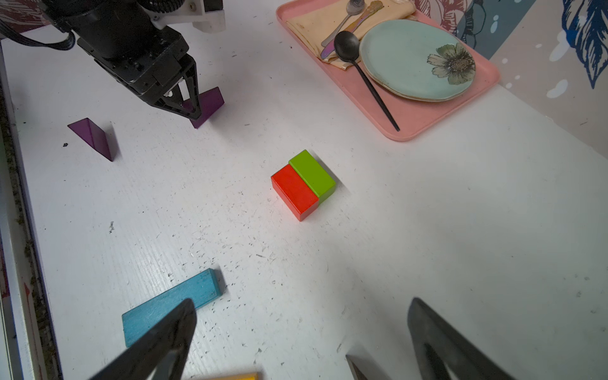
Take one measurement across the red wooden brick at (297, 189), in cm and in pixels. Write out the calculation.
Physical size ≈ 3.3 cm
Edge pixels: (283, 201), (305, 183)
Size in the image = sqrt((305 - 283)^2 + (201 - 183)^2) = 28 px
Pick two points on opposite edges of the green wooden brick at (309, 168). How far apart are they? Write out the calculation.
Physical size ≈ 6.4 cm
Edge pixels: (298, 154), (329, 195)
Size in the image = sqrt((329 - 298)^2 + (195 - 154)^2) = 51 px
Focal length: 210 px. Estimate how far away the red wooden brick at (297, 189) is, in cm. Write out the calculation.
Depth = focal length * physical size / size in the image = 210 * 3.3 / 28 = 24.8 cm
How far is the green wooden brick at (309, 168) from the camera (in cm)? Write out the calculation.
Depth = focal length * physical size / size in the image = 210 * 6.4 / 51 = 26.4 cm
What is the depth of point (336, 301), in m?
0.235
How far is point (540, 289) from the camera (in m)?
0.245
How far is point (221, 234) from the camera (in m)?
0.262
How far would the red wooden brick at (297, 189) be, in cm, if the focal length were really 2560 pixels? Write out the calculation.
Depth = focal length * physical size / size in the image = 2560 * 3.3 / 28 = 301.7 cm
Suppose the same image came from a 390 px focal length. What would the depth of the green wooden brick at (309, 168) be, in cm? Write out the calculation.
Depth = focal length * physical size / size in the image = 390 * 6.4 / 51 = 48.9 cm
